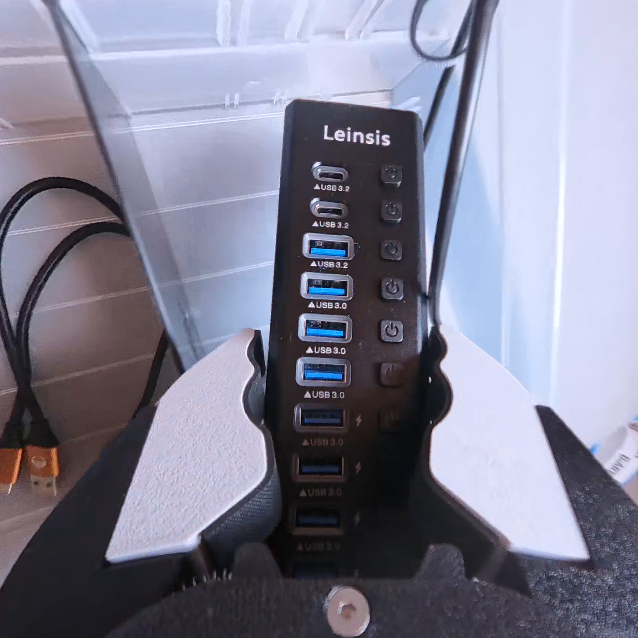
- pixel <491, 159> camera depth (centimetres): 23.0
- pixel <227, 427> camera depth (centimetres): 8.4
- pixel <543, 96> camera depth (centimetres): 23.0
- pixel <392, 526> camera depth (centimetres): 9.7
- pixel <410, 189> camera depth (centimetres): 12.3
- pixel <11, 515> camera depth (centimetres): 20.3
